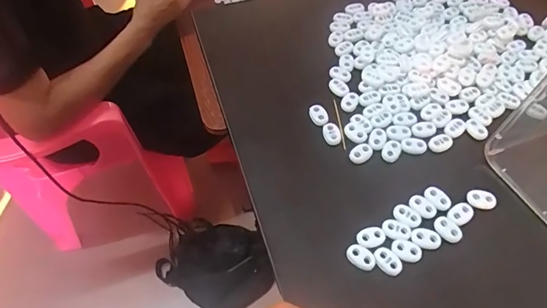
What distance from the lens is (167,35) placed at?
0.775 m

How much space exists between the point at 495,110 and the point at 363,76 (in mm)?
128

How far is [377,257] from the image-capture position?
30.9 centimetres

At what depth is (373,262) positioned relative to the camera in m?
0.307

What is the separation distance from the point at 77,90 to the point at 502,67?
602mm

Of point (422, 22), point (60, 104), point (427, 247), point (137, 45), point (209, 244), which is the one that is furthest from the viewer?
point (209, 244)

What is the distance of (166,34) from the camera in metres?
0.773

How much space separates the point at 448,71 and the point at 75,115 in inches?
22.32

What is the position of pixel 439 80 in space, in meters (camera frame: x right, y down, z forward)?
(0.163, -0.072, 0.398)

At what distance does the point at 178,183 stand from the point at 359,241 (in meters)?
0.744

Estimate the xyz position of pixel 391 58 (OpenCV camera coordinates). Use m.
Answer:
(0.122, -0.099, 0.417)

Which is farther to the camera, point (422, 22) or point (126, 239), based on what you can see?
point (126, 239)

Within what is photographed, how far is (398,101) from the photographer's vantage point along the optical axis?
1.282 feet

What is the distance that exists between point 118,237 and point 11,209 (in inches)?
10.82

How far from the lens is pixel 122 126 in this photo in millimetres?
777

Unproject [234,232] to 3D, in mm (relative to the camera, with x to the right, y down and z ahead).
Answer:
(-105, 212, 1089)

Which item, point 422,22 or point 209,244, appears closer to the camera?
point 422,22

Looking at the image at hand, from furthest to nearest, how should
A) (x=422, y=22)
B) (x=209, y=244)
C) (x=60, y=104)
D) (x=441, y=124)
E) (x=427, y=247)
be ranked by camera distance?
(x=209, y=244)
(x=60, y=104)
(x=422, y=22)
(x=441, y=124)
(x=427, y=247)

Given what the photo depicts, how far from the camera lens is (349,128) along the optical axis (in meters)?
0.373

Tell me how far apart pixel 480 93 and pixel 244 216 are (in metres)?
0.859

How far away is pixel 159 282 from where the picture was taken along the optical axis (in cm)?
104.5

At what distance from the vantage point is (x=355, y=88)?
40.2 centimetres
